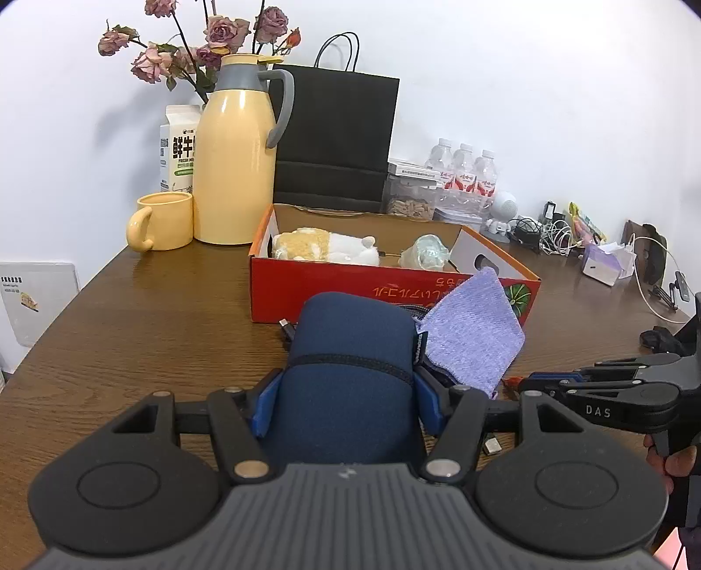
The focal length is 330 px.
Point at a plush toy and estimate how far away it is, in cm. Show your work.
Location: (305, 244)
Edges: (272, 241), (376, 249)
Apparent span = √((376 - 272)² + (249 - 241)²) = 104 px
True span ≈ 12.9 cm
Depth = focal length × true span / apparent span = 330 × 12.9 / 104 = 40.9 cm
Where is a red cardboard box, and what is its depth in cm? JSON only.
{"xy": [281, 283], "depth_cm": 29.9}
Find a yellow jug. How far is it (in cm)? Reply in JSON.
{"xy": [239, 133], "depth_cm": 42.7}
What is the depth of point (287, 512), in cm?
4.7
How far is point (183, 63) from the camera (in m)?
0.448
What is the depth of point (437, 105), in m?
0.684
